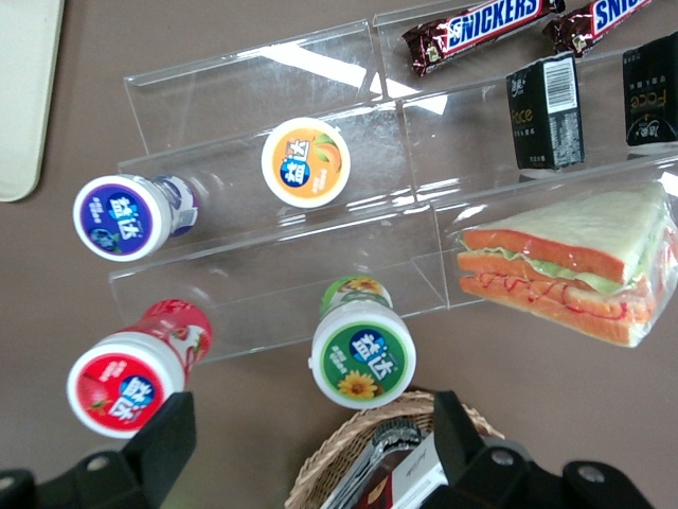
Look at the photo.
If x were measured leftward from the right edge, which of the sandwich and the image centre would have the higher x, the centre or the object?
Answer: the centre
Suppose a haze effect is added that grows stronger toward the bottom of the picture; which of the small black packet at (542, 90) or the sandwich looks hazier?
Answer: the sandwich
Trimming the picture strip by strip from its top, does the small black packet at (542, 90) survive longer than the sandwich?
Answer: no
